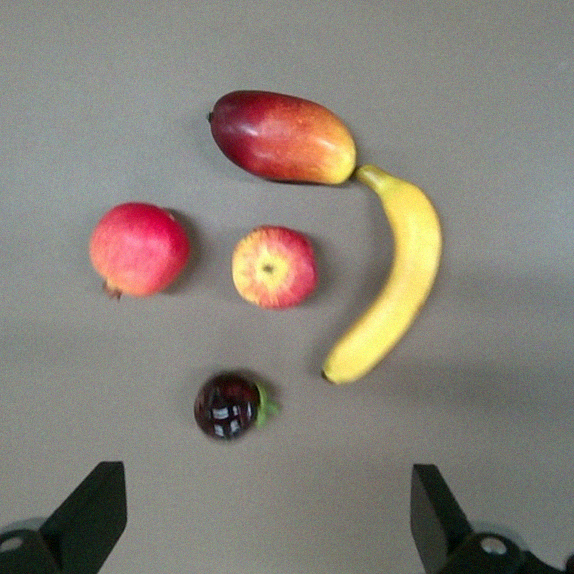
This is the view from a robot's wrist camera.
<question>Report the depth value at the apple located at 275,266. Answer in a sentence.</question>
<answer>The apple located at 275,266 lies at roughly 0.381 m from the camera.</answer>
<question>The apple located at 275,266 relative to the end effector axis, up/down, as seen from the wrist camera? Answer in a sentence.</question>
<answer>Relative to where the jaws point in the wrist view, the apple located at 275,266 is 0.074 m up.</answer>
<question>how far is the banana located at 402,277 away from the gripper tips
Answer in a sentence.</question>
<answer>The straight-line distance between the gripper tips and the banana located at 402,277 is 0.271 m.</answer>
